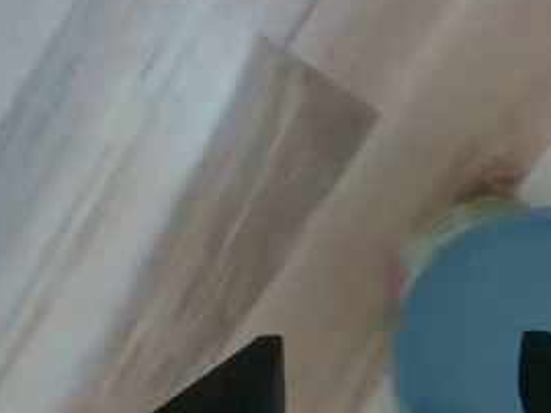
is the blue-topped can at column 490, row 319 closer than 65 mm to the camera no
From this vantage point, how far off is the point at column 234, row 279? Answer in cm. approx. 19.4 cm
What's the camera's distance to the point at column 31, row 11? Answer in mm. approx. 194 mm
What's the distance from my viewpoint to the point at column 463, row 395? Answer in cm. approx. 13.7 cm
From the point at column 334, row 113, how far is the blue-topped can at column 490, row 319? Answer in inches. approx. 3.1 in
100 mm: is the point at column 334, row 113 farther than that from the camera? yes
